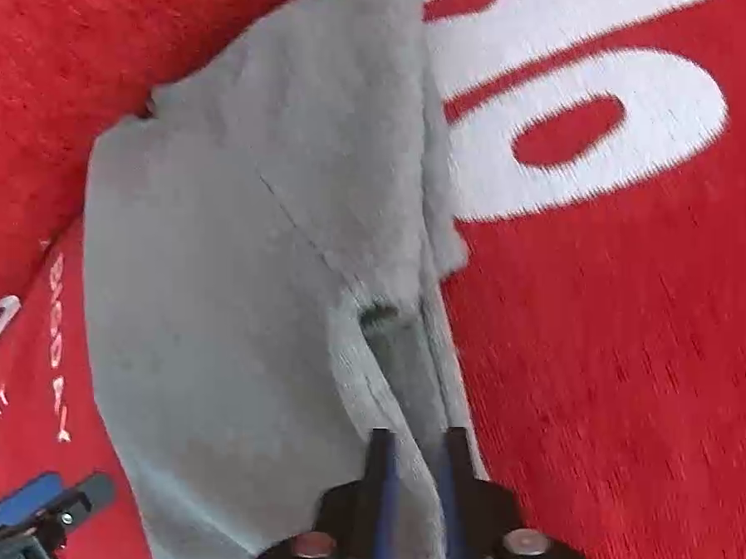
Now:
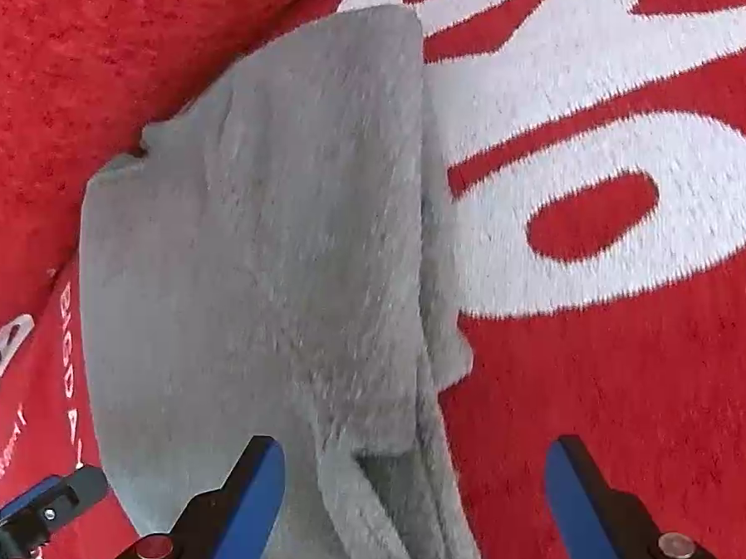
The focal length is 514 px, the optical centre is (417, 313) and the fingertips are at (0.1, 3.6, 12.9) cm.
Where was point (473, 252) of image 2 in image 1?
[465, 167]
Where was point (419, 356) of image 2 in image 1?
[422, 238]
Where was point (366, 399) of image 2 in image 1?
[377, 262]
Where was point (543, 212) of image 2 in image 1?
[527, 131]
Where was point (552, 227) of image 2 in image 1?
[535, 142]
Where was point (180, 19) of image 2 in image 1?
out of view
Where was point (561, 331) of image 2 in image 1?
[546, 225]
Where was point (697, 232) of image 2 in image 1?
[660, 139]
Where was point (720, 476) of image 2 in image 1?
[701, 344]
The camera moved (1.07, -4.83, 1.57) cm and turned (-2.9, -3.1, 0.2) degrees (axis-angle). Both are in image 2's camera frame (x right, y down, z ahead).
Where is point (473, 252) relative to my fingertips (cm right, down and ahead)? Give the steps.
Same point in image 1: (465, 167)
Lens distortion: small
With the camera's turn undone = (465, 167) rotated by (2.9, 3.1, -0.2) degrees = (494, 137)
Parallax in y = 137 - 252 = -115 px
Pixels from centre = 137 - 313 = -176 px
Depth = (focal length · move down - pixels from centre · move ahead) / parallax = (514 · (-4.83) - (-176) · 1.57) / (-115) = (-2482.62 - (-276.32)) / (-115) = -2206.3 / (-115) = 19.2 cm
Right of the camera = (x - centre x) · depth / focal length = (473 - 417) · 19.2 / 514 = 2.1 cm
Down from the camera = (y - centre y) · depth / focal length = (252 - 313) · 19.2 / 514 = -2.3 cm
From the fingertips = (right, down, depth) - fingertips = (2.1, -2.3, 19.2) - (0.1, 3.6, 12.9) = (2.0, -5.9, 6.3) cm
Between the fingers? no
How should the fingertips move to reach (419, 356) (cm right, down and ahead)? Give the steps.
Same point in image 1: (422, 238)
Lens distortion: small
With the camera's turn undone = (422, 238) rotated by (2.9, 3.1, -0.2) degrees = (450, 211)
Parallax in y = 211 - 356 = -145 px
Pixels from centre = 211 - 313 = -102 px
Depth = (focal length · move down - pixels from centre · move ahead) / parallax = (514 · (-4.83) - (-102) · 1.57) / (-145) = (-2482.62 - (-160.14)) / (-145) = -2322.48 / (-145) = 16.0 cm
Right of the camera = (x - centre x) · depth / focal length = (419 - 417) · 16.0 / 514 = 0.1 cm
Down from the camera = (y - centre y) · depth / focal length = (356 - 313) · 16.0 / 514 = 1.3 cm
From the fingertips = (right, down, depth) - fingertips = (0.1, 1.3, 16.0) - (0.1, 3.6, 12.9) = (0.0, -2.3, 3.1) cm
Between the fingers? no
